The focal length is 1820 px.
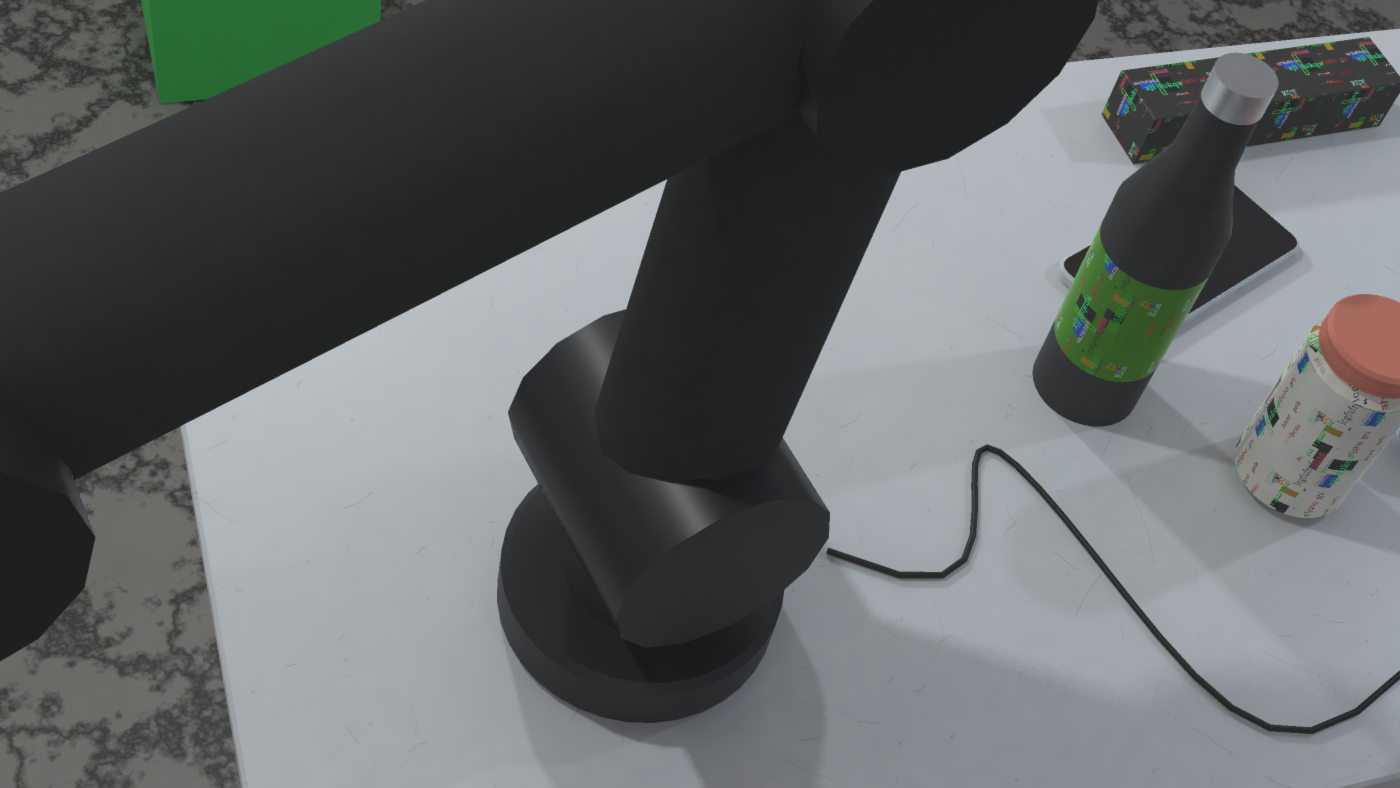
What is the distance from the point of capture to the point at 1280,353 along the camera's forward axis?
1047 mm

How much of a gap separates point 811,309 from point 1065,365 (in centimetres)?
34.1

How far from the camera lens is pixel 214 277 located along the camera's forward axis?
1.567 feet

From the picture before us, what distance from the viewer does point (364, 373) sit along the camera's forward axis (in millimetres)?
938

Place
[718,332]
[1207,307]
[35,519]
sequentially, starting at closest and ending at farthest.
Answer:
[35,519] < [718,332] < [1207,307]

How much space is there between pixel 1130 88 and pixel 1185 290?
0.249 meters

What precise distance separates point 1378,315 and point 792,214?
0.417 m

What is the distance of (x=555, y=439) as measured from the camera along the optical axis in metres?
0.771

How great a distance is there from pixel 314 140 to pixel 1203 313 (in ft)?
2.278

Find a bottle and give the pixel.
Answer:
[1152, 254]

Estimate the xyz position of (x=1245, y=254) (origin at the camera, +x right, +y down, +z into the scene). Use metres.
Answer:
(0.324, -0.083, 1.081)

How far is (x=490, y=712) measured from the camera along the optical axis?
0.832 m

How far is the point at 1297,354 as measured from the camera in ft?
3.039

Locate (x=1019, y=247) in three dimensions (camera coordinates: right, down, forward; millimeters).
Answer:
(188, -86, 1067)

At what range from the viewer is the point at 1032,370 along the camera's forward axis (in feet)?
3.313

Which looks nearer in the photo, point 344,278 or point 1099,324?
point 344,278

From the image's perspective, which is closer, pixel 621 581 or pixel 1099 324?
pixel 621 581

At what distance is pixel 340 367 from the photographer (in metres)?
0.937
